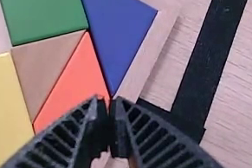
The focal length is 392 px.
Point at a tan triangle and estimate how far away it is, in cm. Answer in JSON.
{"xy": [43, 70], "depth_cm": 17.4}
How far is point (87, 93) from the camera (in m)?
0.18
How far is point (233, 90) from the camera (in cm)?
20.1
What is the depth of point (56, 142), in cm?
10.5
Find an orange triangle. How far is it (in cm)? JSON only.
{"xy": [74, 87], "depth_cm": 17.5}
